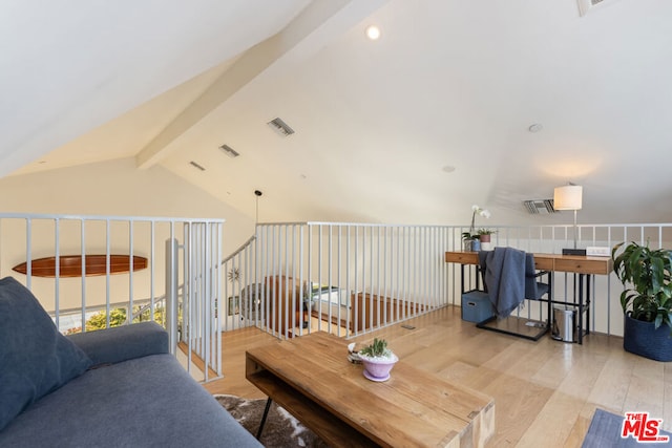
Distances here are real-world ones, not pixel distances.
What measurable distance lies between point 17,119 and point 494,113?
3398 mm

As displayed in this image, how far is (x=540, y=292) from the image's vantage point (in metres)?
2.91

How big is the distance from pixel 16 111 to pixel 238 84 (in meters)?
2.00

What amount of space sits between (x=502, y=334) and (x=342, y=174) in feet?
9.92

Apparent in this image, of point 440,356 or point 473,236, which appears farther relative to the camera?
point 473,236

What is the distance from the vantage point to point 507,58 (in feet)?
7.84

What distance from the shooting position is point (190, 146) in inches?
231

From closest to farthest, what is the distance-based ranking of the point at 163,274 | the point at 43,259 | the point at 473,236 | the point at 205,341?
the point at 205,341 < the point at 473,236 < the point at 43,259 < the point at 163,274

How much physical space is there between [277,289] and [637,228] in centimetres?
421

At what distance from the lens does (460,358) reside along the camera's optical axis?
249 cm

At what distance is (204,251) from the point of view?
2203 millimetres

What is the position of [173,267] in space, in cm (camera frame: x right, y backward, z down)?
(-110, -209, 29)

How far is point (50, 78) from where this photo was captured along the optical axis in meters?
1.31

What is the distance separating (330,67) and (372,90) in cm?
47

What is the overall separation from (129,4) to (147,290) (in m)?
6.89

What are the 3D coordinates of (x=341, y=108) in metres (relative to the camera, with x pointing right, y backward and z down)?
(0.07, -3.52, -1.32)

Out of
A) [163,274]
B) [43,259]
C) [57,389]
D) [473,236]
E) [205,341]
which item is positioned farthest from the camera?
[163,274]

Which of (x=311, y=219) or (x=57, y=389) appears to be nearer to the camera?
(x=57, y=389)

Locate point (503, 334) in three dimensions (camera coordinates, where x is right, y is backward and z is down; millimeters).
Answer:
(1643, -3025, 1081)

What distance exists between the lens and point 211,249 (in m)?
2.24

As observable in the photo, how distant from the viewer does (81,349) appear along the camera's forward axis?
1.35 meters

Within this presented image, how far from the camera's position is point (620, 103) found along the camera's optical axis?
97.0 inches

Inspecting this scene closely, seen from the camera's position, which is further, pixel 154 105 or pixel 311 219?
pixel 311 219
